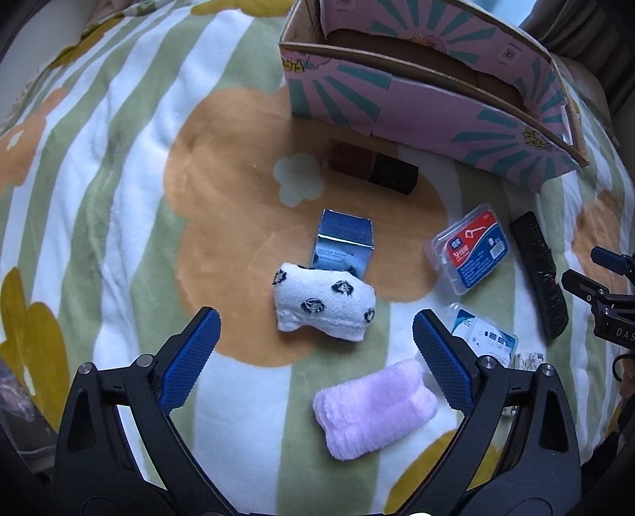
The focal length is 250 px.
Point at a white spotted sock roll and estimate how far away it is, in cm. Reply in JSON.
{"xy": [324, 306], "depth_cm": 15.0}
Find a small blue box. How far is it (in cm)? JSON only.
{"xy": [343, 246], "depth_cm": 16.8}
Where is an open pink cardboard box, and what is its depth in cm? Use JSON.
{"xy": [429, 103], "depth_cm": 16.2}
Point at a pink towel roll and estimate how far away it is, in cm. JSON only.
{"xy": [375, 405], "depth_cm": 13.4}
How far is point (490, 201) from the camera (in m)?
0.210
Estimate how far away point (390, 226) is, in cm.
20.0
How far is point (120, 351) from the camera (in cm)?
15.5
